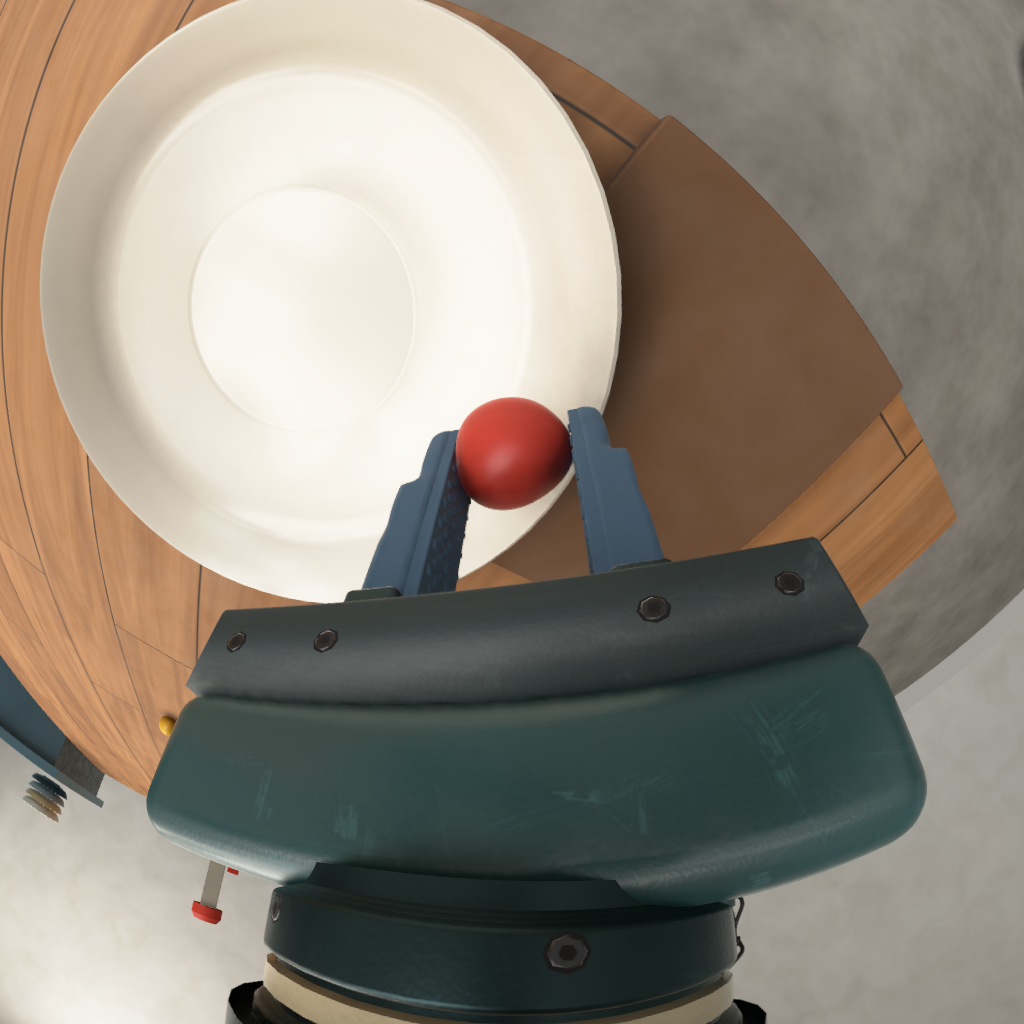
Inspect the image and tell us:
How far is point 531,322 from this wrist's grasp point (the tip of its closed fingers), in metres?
0.064

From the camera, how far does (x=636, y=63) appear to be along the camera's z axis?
0.556 meters

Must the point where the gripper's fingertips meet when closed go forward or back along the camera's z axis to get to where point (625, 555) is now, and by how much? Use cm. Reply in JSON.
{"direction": "back", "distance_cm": 6.6}

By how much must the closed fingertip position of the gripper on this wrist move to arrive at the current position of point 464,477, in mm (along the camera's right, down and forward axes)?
(-16, 13, -21)

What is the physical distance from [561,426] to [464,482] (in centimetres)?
3.4

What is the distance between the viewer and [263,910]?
238.4 cm

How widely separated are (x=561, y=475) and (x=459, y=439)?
3.2 cm

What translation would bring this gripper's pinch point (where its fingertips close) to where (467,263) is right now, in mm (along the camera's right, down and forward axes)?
(-21, -82, 19)

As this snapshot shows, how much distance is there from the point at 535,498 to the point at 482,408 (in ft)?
0.102

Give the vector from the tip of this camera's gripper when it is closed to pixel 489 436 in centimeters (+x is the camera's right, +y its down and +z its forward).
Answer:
(-0.9, 0.2, -2.7)

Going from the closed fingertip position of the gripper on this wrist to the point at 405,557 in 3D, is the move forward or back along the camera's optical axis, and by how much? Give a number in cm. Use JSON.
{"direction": "back", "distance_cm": 5.3}

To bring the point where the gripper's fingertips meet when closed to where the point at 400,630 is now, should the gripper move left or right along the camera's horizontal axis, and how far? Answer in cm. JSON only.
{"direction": "left", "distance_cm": 1.9}

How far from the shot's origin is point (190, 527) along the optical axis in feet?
0.754

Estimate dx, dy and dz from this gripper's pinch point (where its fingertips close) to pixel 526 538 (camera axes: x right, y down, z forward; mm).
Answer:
(6, 38, 114)

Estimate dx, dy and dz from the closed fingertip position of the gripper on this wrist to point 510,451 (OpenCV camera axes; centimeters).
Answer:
(-0.3, 0.6, -2.9)

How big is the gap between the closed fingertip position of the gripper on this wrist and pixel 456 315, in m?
0.078

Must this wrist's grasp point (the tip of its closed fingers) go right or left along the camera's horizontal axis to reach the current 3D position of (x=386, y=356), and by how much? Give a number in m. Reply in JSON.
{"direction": "left", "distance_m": 0.063}

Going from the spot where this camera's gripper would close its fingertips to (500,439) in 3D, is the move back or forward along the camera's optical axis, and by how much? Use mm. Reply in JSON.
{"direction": "back", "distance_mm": 28}

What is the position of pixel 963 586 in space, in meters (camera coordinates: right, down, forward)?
(2.344, 0.387, 1.481)

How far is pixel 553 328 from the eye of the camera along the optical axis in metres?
0.174
